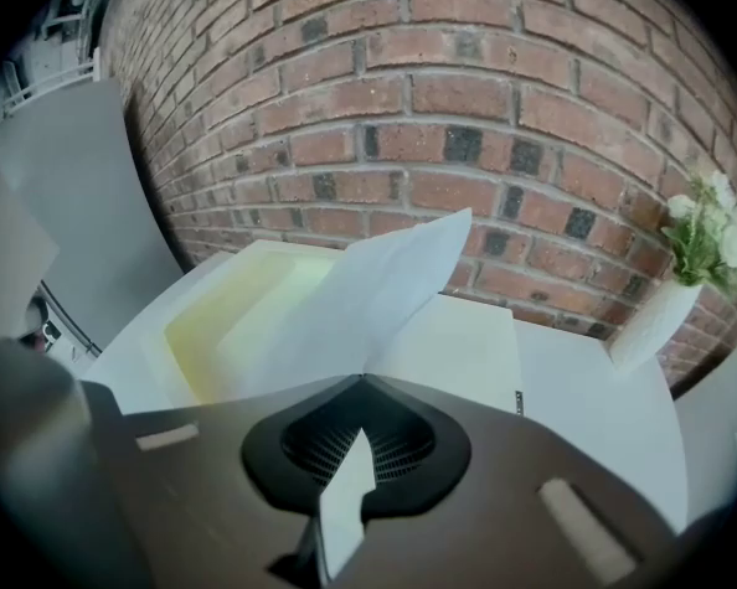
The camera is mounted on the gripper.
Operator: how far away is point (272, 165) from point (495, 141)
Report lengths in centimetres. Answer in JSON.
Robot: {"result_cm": 33.5}
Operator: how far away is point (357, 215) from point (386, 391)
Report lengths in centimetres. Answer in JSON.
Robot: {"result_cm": 25.8}
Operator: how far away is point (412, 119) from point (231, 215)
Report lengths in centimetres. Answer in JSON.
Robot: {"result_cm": 44.7}
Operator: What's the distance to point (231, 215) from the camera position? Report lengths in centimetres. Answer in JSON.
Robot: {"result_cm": 38.0}
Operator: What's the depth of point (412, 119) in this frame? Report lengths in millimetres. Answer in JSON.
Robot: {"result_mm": 166}
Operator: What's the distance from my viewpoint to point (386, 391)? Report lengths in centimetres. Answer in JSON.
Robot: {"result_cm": 9.1}
